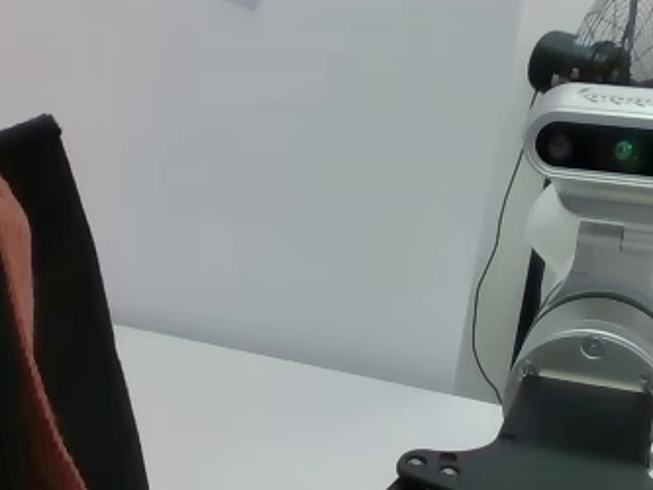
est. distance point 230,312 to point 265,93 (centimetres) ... 16.7
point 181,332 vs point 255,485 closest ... point 255,485
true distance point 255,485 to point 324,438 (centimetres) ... 9.1
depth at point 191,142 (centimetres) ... 89.5
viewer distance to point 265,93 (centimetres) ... 87.4
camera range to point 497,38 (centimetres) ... 82.3
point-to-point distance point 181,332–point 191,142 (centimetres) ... 14.6
